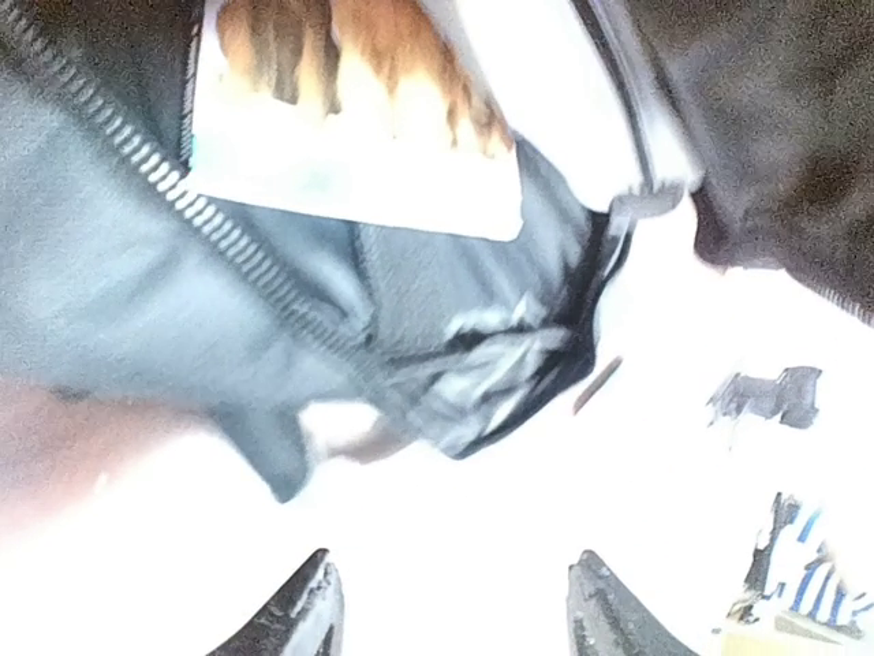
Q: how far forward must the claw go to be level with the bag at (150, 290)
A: 64 mm
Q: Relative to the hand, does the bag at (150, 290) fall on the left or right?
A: Left
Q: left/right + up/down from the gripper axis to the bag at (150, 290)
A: Left 103 mm / up 48 mm
